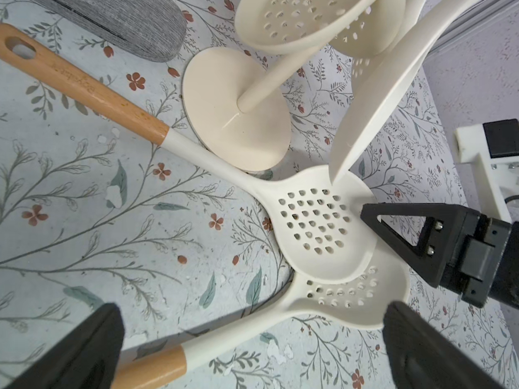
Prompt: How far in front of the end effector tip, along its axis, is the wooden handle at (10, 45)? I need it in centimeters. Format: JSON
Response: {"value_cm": 12.4}

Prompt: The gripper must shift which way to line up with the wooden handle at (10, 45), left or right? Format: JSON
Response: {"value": "left"}

